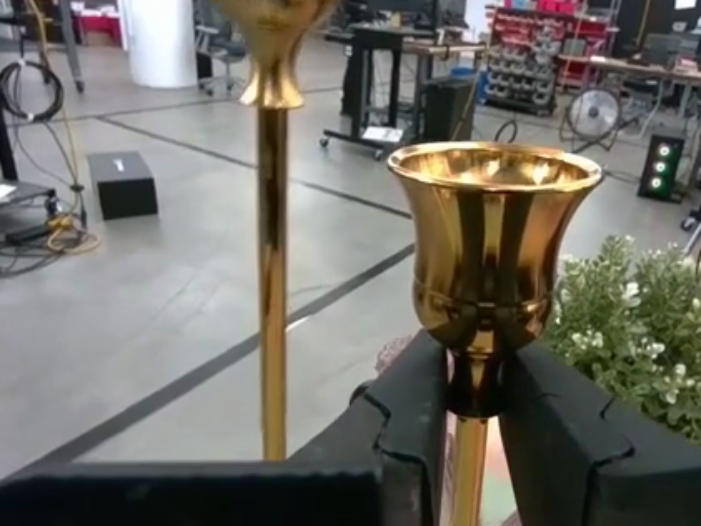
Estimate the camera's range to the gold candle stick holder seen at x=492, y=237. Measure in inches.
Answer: It's roughly 3.1 in from the lens.
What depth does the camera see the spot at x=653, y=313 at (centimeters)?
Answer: 29.7 cm from the camera.
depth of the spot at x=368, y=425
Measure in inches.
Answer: 2.6 in, roughly.
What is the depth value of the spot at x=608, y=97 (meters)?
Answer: About 4.852 m.
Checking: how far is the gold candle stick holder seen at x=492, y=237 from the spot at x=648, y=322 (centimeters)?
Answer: Just about 26.7 cm.
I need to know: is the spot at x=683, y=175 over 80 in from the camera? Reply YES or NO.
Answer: YES
